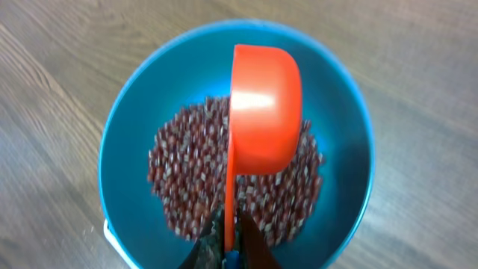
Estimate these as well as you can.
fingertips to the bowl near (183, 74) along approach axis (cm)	12.4
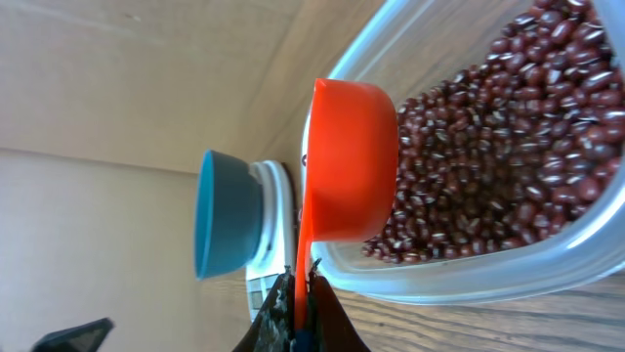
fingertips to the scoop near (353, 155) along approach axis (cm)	1.4
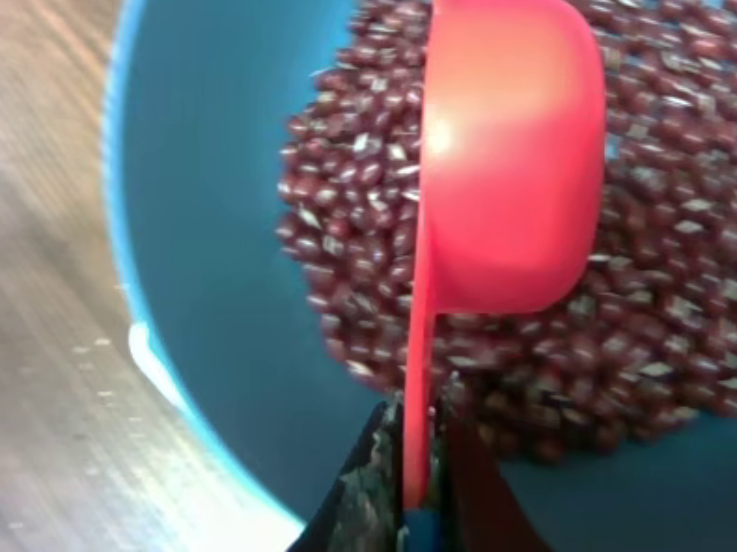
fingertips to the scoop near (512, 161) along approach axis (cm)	1.5
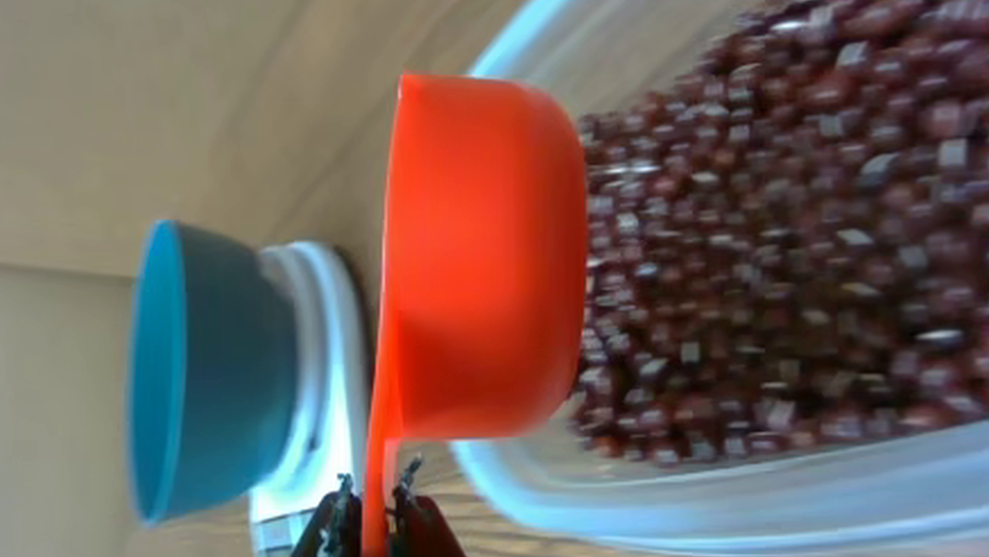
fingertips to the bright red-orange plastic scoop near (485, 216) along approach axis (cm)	2.2
